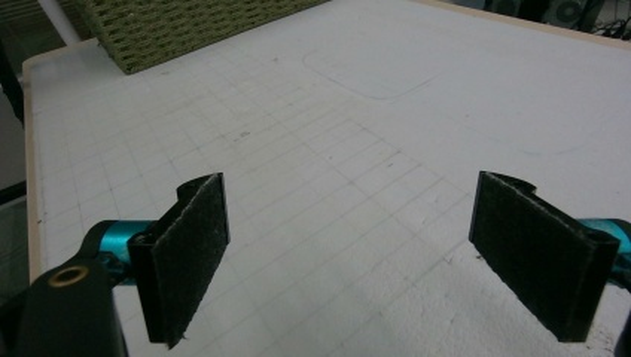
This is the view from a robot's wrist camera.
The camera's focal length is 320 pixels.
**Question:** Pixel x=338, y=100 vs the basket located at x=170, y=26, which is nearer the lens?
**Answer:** Closer: pixel x=338, y=100

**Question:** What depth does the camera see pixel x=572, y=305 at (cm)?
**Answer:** Roughly 6.8 centimetres from the viewpoint.

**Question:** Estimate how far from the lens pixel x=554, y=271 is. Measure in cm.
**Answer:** Looks like 7.1 centimetres.

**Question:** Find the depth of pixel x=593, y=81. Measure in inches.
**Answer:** Roughly 10.7 inches.

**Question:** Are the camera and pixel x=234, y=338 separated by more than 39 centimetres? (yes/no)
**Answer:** No.

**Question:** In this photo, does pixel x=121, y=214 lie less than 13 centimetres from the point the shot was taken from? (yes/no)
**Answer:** No.

